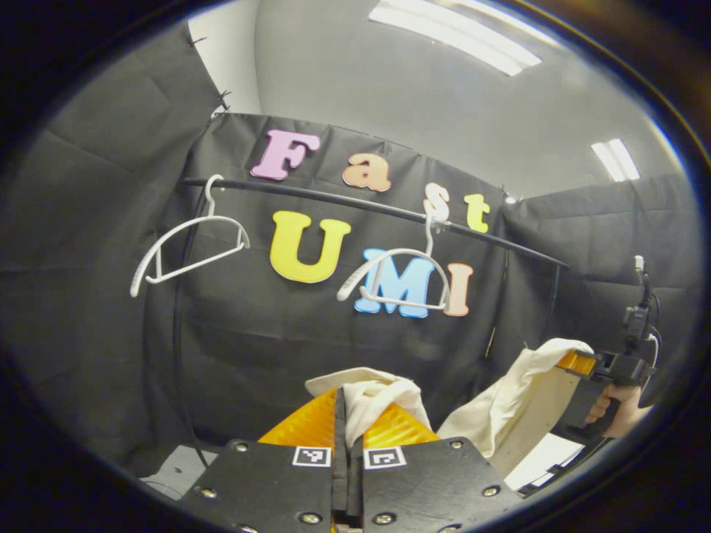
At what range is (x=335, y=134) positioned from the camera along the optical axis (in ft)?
3.627

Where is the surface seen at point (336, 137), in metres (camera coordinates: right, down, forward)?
(-0.096, -0.798, 1.107)

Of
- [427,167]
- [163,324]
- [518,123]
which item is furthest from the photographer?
[518,123]

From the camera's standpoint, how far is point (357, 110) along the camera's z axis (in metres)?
1.937

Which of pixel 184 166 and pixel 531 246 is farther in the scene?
pixel 531 246

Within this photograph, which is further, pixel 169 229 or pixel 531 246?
pixel 531 246

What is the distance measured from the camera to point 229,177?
3.159ft

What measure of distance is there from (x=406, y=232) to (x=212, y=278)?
0.962 m

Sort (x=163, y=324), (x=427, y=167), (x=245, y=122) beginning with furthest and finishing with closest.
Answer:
(x=427, y=167) → (x=245, y=122) → (x=163, y=324)

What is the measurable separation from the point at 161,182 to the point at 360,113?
2.074m

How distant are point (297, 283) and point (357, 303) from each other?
11.09 inches

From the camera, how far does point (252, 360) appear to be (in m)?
0.894

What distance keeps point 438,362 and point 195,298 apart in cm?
127.9

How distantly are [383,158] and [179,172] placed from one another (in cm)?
107.2

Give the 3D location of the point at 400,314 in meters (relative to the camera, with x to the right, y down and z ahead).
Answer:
(0.217, 0.264, 1.103)

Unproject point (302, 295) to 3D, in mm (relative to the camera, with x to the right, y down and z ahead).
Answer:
(-227, 143, 992)

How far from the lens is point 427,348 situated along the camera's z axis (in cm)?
114.2

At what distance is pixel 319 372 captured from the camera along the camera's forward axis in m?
0.967

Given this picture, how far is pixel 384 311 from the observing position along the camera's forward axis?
1.079 m

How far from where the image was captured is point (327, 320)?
1007mm

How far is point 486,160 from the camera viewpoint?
2.279 metres

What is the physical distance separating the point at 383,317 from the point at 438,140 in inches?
92.74

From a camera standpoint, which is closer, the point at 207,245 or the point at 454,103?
the point at 207,245
